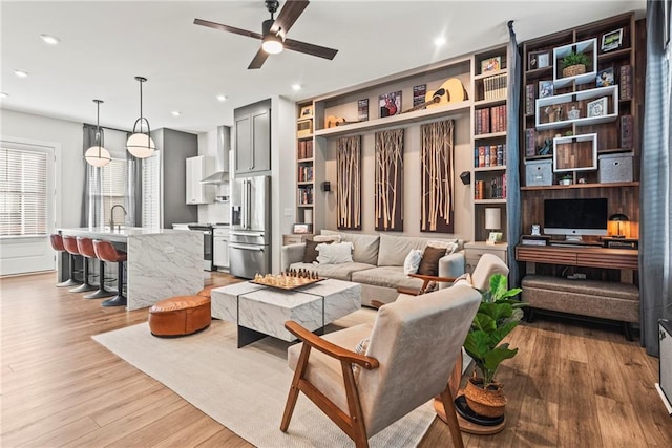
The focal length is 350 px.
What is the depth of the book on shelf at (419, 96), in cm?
477.7
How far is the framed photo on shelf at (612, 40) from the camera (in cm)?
342.4
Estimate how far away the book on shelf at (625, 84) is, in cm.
334.4
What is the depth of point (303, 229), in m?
5.730
